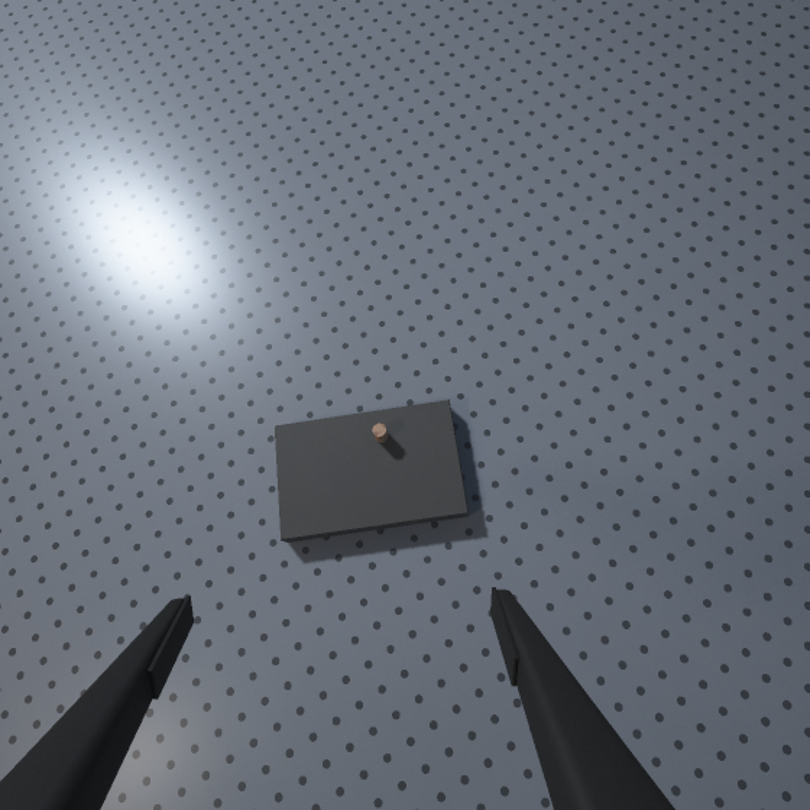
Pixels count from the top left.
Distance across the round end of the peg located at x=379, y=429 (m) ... 0.006
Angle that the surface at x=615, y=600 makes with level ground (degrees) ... 0
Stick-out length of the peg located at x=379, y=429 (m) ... 0.010
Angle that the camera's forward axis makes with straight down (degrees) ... 19
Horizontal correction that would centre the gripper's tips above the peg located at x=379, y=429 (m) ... 0.072
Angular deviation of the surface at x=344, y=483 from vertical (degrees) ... 90
